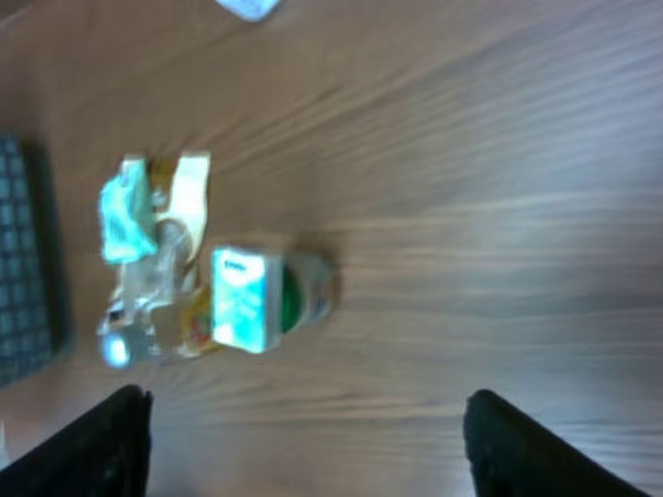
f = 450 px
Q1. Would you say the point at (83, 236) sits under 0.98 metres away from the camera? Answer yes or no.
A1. Yes.

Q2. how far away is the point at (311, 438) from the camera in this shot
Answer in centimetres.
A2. Roughly 45.8 centimetres.

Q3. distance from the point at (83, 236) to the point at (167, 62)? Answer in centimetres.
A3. Roughly 29.1 centimetres.

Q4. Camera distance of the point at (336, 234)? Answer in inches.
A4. Roughly 16.4 inches.

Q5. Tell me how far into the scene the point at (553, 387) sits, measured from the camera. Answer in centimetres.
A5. Roughly 33.5 centimetres.

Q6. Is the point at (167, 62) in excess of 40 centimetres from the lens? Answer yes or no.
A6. Yes.

